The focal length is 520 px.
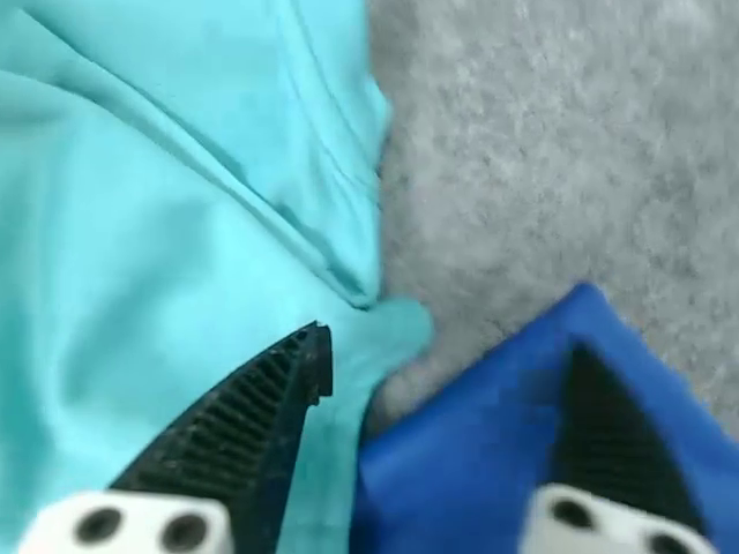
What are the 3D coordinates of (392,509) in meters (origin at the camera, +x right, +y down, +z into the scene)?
(0.009, 0.073, 0.160)

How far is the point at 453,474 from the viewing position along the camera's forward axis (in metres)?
0.158

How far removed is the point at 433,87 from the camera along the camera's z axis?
6.27 inches

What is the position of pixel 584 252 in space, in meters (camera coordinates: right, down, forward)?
(0.075, -0.006, 0.178)

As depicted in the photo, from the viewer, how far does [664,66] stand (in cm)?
16.4

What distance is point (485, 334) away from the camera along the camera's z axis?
0.183m

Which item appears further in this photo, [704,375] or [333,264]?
[704,375]

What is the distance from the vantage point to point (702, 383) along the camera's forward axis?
7.74 inches

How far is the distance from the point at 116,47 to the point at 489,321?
141 mm

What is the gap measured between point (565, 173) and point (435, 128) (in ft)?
0.149

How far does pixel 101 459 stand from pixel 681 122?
20.5 centimetres

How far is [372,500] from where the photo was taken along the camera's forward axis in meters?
0.160

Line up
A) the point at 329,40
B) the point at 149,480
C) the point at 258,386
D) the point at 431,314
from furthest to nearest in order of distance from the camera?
the point at 431,314 > the point at 329,40 > the point at 258,386 > the point at 149,480

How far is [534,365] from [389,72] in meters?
0.097

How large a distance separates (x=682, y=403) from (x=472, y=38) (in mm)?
118

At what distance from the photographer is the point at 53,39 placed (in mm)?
139

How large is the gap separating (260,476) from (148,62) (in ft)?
0.374

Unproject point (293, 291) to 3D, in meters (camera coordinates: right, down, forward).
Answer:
(-0.020, 0.006, 0.150)

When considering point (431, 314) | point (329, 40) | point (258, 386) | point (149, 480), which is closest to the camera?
point (149, 480)

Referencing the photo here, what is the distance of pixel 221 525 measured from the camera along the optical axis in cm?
7.4

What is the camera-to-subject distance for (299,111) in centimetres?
14.8

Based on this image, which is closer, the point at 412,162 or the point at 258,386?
the point at 258,386
